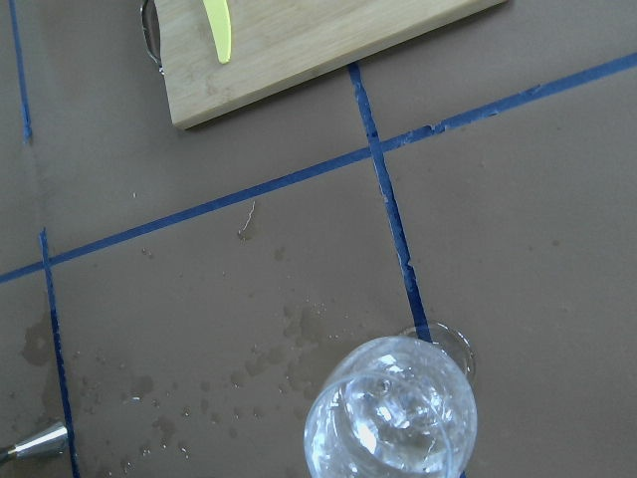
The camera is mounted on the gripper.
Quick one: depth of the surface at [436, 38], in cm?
about 39.1 centimeters

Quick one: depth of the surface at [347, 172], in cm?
about 41.1 centimeters

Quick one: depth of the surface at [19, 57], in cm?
about 57.3 centimeters

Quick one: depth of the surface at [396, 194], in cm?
about 39.4 centimeters

